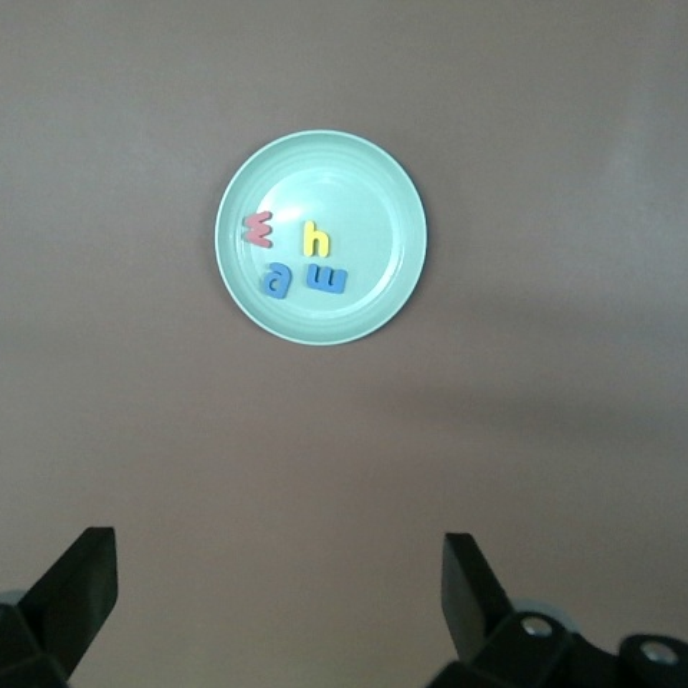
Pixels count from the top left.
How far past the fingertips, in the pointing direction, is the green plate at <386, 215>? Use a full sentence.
The forward offset of the green plate at <386, 215> from the gripper's fingertips along the approach axis is 15.1 inches.
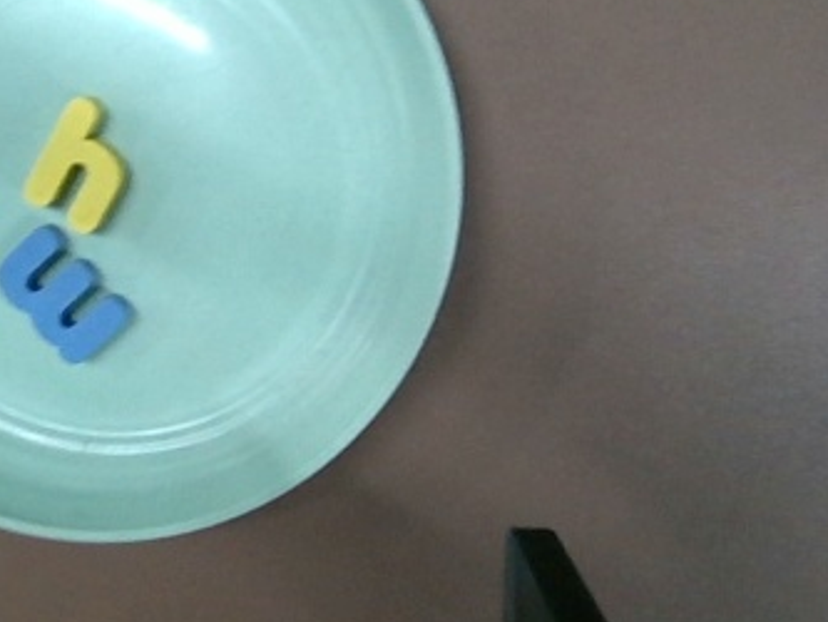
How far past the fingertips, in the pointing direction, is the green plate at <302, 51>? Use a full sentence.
The forward offset of the green plate at <302, 51> from the gripper's fingertips along the approach axis is 4.2 inches.
